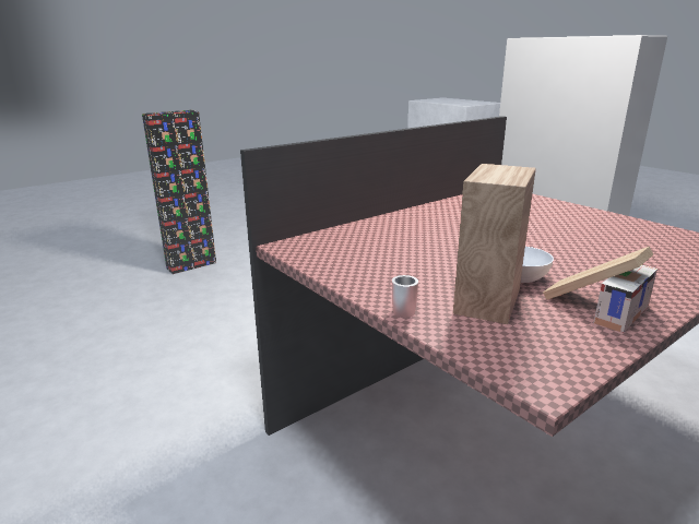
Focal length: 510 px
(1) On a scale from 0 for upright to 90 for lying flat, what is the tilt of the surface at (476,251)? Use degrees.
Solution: 0
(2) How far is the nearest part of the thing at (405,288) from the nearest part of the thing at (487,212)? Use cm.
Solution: 7
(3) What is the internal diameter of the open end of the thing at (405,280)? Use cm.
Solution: 4
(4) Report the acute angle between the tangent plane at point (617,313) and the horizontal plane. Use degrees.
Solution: 90
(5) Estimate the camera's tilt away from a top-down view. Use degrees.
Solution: 67
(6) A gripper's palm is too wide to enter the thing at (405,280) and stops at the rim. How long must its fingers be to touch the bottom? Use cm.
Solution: 6
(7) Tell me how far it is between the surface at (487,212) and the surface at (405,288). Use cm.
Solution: 20
